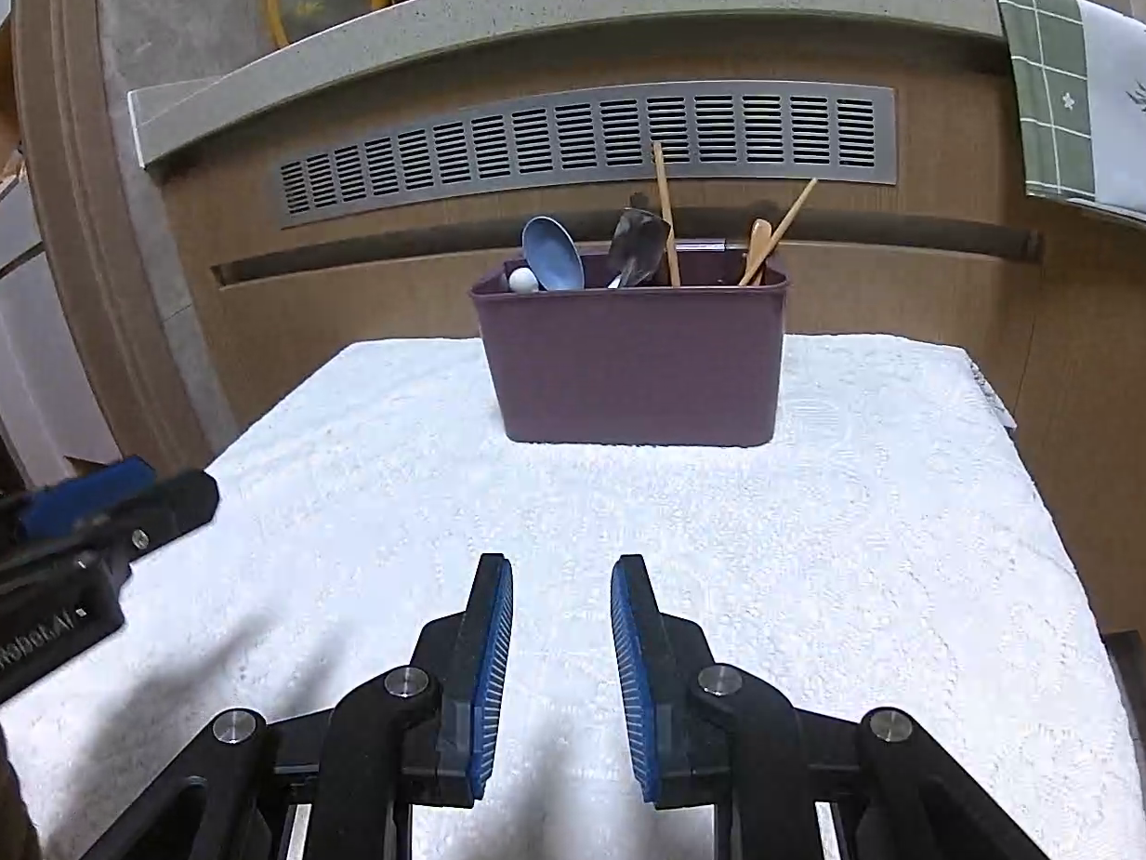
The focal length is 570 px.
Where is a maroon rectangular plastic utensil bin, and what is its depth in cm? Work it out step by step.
Location: (597, 366)
Edge pixels: (484, 348), (781, 348)
Apparent size = 781 - 484 = 297 px
Physical size ~ 17.7 cm
Depth = focal length * physical size / apparent size = 570 * 17.7 / 297 = 34.0 cm
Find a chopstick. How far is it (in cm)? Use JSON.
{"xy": [757, 257], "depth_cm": 33.2}
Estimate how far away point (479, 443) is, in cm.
38.8
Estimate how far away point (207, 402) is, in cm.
67.2
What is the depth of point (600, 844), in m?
0.157
